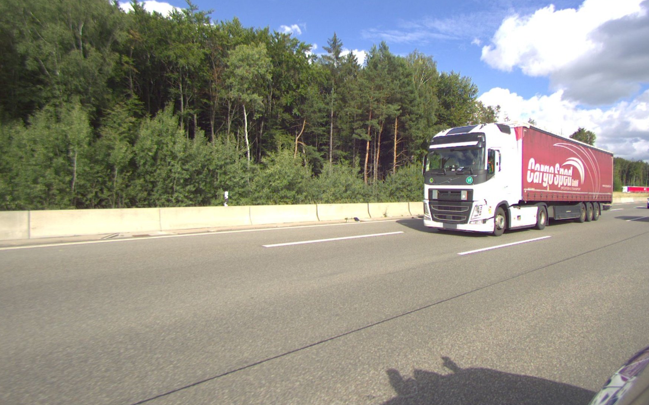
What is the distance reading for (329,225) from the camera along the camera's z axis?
612 inches

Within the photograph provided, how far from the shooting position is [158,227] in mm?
12761

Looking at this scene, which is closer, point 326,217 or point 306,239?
point 306,239

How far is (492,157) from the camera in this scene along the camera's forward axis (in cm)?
1294

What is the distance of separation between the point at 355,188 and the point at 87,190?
26977 mm

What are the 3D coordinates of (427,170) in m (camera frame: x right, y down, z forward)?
(3.96, -1.21, 14.15)

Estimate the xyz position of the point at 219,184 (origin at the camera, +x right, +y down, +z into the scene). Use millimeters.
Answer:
(-9607, -1549, 33962)

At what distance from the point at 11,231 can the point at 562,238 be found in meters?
16.1

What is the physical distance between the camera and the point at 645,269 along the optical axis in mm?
7055

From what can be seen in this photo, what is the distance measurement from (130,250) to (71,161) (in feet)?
70.5

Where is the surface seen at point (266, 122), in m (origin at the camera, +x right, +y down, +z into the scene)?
(-7.00, -9.39, 44.50)

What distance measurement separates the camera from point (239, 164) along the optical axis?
3280 centimetres

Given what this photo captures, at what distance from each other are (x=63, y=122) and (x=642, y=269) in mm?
32405

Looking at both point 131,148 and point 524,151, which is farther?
point 131,148

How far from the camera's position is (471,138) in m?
12.5

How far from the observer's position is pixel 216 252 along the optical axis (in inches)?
344

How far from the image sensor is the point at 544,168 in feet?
47.9

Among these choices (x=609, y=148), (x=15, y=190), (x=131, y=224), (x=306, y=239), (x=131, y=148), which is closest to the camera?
(x=306, y=239)

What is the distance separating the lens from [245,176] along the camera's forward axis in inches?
1346

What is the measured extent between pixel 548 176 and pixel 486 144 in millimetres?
4868

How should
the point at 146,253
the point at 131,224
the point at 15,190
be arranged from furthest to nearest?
1. the point at 15,190
2. the point at 131,224
3. the point at 146,253

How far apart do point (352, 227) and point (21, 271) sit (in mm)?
10311

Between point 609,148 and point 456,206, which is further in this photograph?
point 609,148
